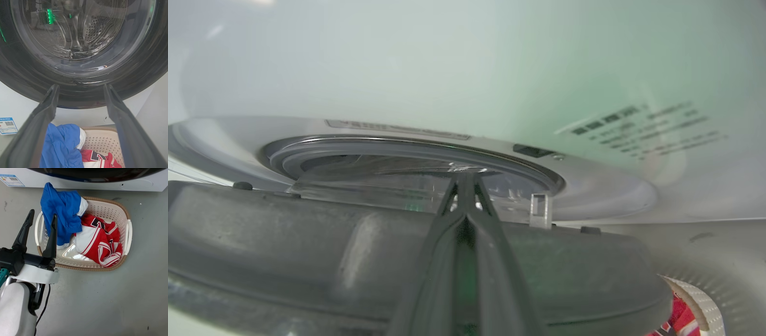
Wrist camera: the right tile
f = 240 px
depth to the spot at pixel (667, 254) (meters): 0.466
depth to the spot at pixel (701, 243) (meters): 0.425
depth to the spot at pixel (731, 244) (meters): 0.391
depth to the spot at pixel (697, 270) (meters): 0.423
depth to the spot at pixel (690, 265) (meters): 0.434
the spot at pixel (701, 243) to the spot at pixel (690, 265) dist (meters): 0.047
